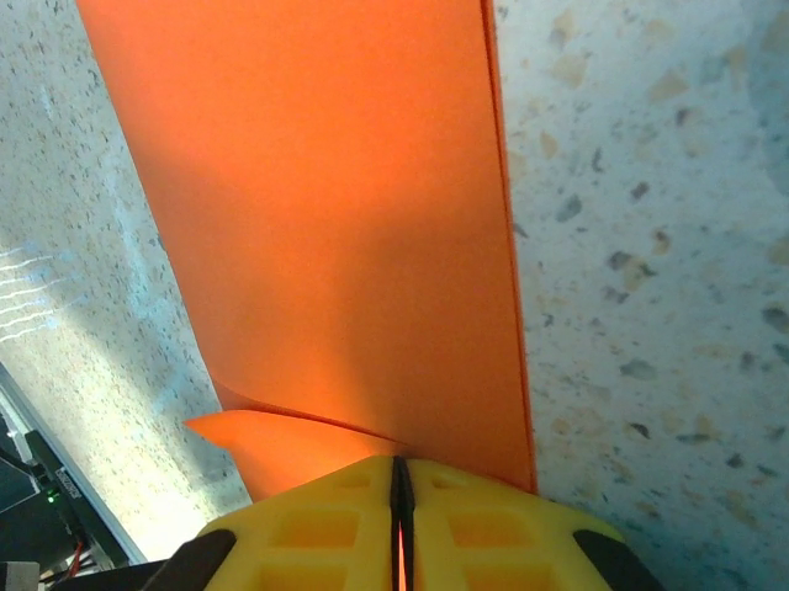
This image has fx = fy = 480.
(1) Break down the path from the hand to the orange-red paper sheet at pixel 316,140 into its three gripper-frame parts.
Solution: Looks like 1.5 cm to the left, 6.0 cm up and 1.6 cm forward.
